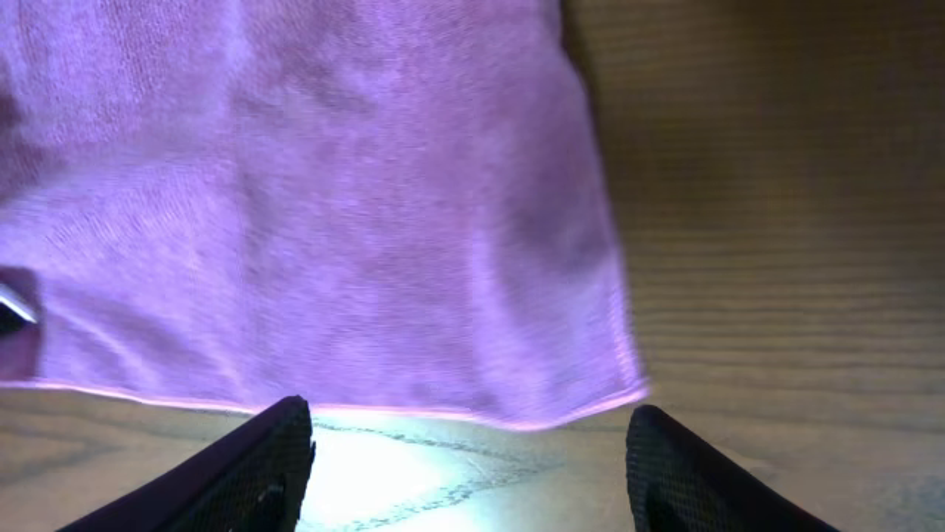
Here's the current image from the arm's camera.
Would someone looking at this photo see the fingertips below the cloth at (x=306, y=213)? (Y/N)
Y
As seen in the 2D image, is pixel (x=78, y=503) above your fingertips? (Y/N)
N
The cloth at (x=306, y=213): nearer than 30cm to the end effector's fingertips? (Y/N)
Y
